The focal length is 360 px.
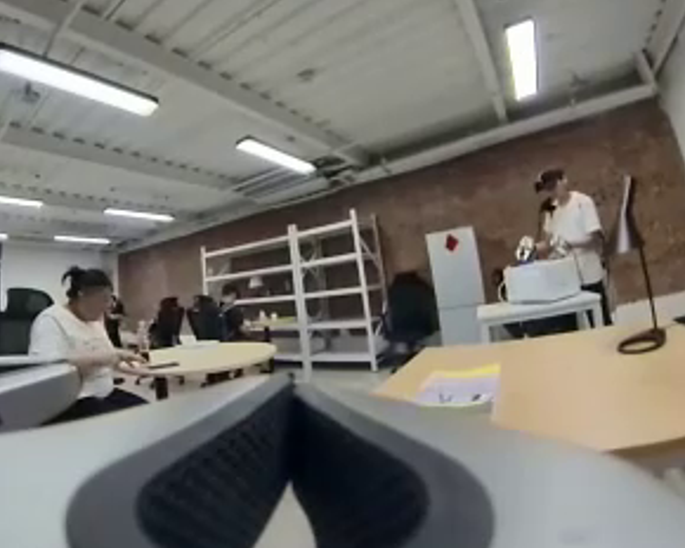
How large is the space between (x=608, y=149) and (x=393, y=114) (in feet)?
8.472

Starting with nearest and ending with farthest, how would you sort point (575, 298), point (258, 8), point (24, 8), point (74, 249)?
point (24, 8) → point (258, 8) → point (575, 298) → point (74, 249)

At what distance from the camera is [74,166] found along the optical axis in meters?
3.556

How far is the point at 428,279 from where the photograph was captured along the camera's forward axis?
15.387 ft

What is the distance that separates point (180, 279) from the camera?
218.96 inches

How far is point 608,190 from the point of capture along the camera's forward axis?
11.811 feet

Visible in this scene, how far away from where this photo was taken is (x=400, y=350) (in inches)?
189.51

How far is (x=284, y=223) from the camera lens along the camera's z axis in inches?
215.02

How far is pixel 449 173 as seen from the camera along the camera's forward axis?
4.475m

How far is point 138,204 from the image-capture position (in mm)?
5022

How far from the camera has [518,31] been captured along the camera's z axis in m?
1.962

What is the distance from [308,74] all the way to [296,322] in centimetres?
326.3

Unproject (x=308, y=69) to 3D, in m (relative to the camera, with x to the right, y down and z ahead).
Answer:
(-0.256, -1.715, 2.651)

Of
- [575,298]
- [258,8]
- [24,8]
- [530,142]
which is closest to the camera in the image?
[24,8]

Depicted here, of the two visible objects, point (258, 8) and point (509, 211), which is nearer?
point (258, 8)

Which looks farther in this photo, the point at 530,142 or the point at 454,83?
the point at 530,142

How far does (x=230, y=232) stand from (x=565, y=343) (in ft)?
18.418

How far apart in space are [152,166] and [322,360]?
3.411 meters

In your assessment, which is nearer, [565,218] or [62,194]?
[565,218]

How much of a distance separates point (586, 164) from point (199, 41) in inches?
167.95

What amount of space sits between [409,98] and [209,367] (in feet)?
10.551

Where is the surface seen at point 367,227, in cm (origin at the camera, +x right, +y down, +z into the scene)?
(36.0, -64.4, 503.1)

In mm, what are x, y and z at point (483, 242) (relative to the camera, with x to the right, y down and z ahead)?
(1753, -355, 4349)
